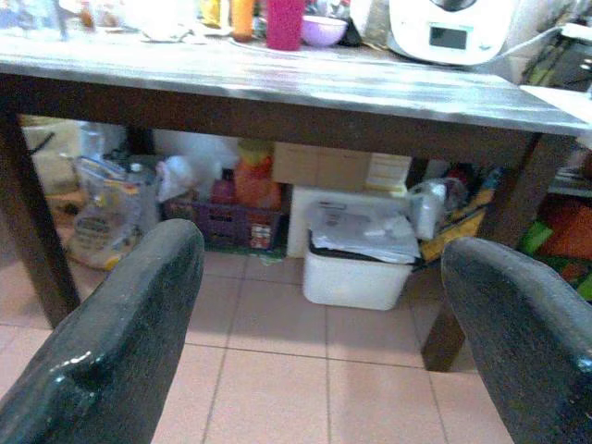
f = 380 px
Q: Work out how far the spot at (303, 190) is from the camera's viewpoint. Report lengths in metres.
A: 1.188
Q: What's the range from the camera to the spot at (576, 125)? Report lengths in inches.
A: 24.1
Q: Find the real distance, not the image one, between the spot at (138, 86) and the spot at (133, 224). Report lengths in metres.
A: 0.668
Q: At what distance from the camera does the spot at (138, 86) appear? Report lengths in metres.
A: 0.588
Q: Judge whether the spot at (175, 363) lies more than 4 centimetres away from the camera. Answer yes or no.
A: yes
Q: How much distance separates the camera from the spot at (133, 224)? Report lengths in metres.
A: 1.161
